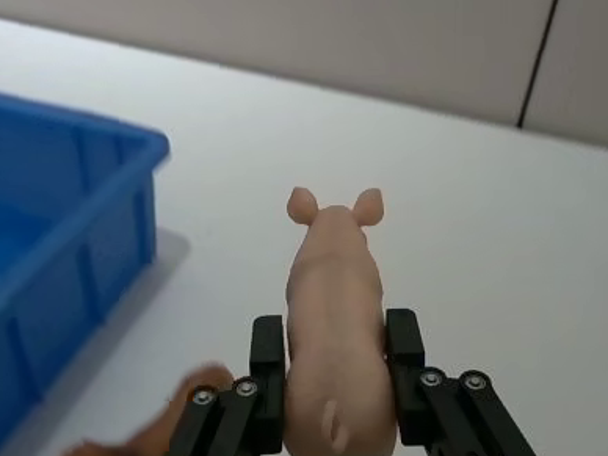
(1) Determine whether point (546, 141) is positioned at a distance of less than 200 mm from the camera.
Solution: no
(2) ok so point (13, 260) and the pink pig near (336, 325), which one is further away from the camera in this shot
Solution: point (13, 260)
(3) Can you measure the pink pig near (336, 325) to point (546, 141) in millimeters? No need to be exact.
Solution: 376 mm
